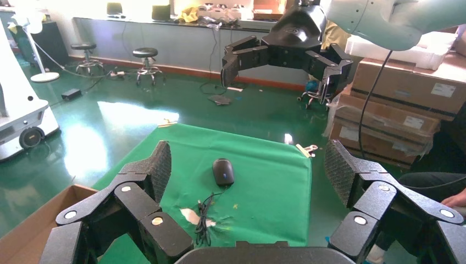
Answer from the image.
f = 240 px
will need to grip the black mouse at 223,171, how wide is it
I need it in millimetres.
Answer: approximately 62 mm
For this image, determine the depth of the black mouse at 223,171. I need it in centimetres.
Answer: approximately 71.1 cm
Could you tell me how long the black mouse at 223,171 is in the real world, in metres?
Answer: approximately 0.092 m
